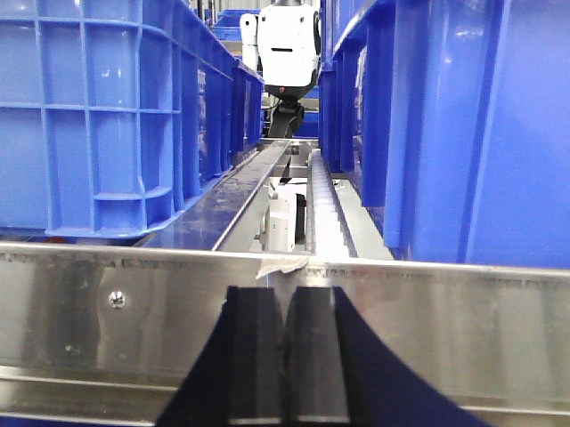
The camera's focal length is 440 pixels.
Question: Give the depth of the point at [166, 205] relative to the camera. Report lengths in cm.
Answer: Approximately 31.0cm

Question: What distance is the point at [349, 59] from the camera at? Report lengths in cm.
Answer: Approximately 50.2cm

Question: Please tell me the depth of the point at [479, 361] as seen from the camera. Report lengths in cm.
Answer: Approximately 21.9cm

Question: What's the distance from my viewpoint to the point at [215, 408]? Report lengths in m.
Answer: Approximately 0.071m

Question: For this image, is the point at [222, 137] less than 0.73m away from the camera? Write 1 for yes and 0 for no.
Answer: 1

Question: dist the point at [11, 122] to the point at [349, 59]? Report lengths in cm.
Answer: Approximately 35.7cm

